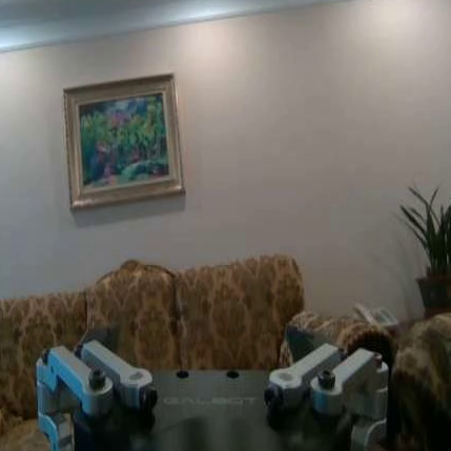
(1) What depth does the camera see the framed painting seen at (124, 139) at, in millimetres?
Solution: The camera is 2375 millimetres from the framed painting seen at (124, 139).
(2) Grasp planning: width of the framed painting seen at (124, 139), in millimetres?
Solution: About 772 millimetres, judging by the image.
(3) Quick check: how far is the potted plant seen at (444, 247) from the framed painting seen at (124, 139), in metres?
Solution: Just about 2.094 metres.
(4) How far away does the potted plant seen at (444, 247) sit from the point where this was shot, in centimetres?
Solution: It's about 207.6 centimetres away.
